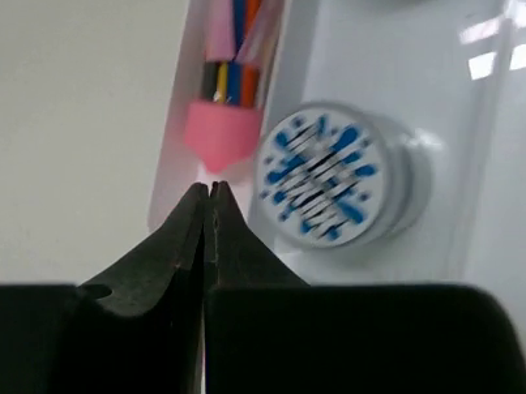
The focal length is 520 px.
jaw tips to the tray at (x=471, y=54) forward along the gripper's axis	4 in.
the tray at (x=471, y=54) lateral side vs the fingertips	Right.
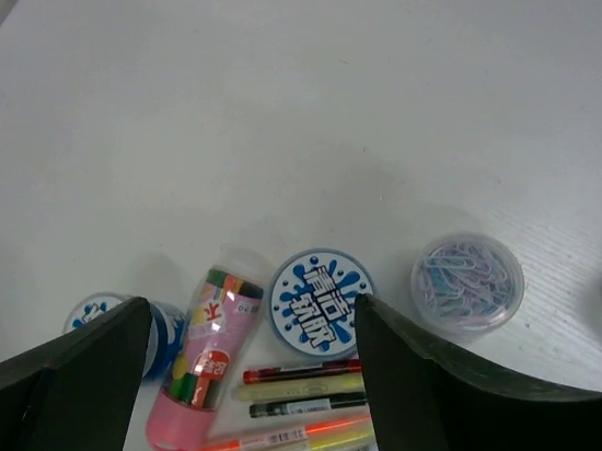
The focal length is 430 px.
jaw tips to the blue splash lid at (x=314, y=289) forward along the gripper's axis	2 in.
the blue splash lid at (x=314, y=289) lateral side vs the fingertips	Right.
